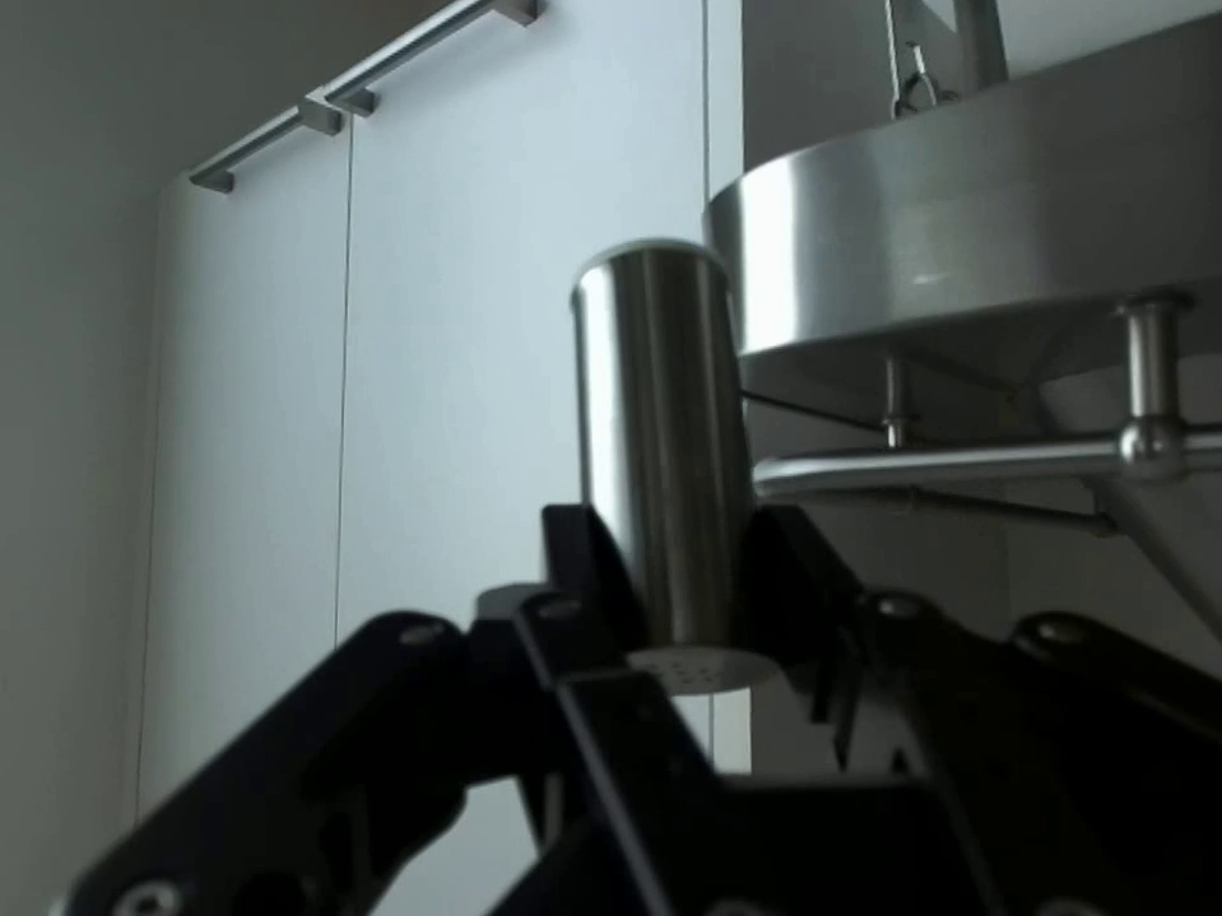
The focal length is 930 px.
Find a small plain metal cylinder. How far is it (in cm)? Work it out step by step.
Position in the image: (661, 408)
Opposite edges: (638, 244), (692, 692)
Apparent span = sqrt((692 - 638)**2 + (692 - 244)**2) = 451 px
Physical span ~ 7.8 cm
Depth = focal length * physical span / apparent span = 930 * 7.8 / 451 = 16.1 cm
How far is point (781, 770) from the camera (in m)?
0.38
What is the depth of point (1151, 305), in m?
0.19
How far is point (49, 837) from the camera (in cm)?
77.1
